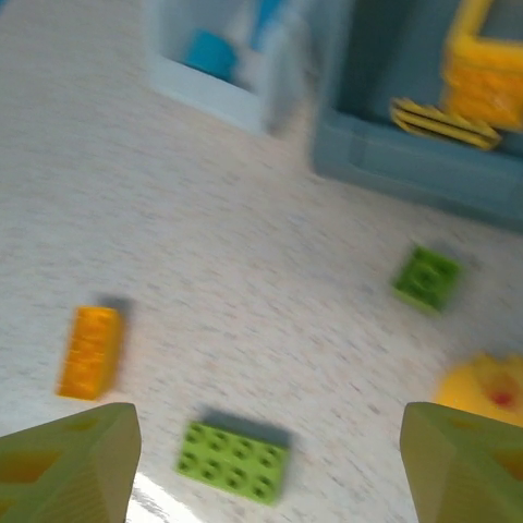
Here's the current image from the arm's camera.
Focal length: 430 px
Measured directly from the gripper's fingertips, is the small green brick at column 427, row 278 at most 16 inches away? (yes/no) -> Yes.
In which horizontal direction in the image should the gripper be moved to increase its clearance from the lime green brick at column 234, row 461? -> Right.
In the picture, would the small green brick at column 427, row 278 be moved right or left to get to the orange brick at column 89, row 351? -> Left.
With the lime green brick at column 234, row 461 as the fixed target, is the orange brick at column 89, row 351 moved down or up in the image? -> Down.
